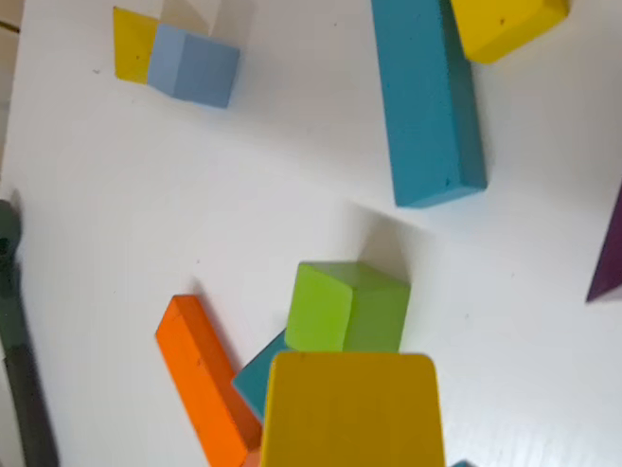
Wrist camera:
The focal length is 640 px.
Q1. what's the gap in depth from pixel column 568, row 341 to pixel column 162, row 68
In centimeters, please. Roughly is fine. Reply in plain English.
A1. The gap is 12 cm.

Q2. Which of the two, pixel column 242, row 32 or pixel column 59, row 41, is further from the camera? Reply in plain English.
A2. The farther one is pixel column 59, row 41.

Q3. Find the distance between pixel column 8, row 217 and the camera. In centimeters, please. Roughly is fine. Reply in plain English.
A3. Roughly 53 cm.

